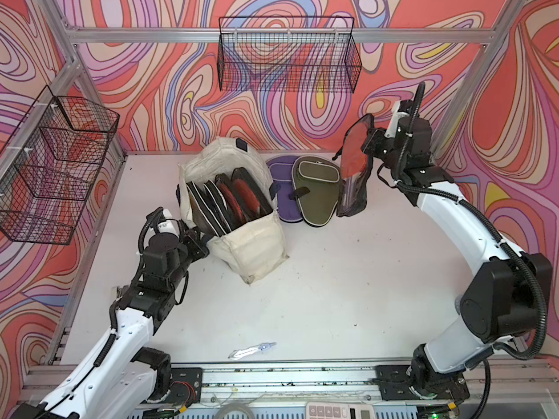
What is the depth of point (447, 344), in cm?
59.6
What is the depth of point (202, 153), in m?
0.883
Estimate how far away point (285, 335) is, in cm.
82.3
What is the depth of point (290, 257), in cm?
95.1
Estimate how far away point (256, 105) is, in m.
1.119
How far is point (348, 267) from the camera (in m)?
0.924
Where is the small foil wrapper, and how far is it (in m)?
(239, 353), 0.793 m
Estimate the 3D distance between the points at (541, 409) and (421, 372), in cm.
32.7
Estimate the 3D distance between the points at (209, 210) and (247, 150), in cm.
19.1
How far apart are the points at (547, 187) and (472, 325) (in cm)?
48.0
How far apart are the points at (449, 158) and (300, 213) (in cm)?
59.9
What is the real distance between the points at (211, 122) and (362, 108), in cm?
53.5
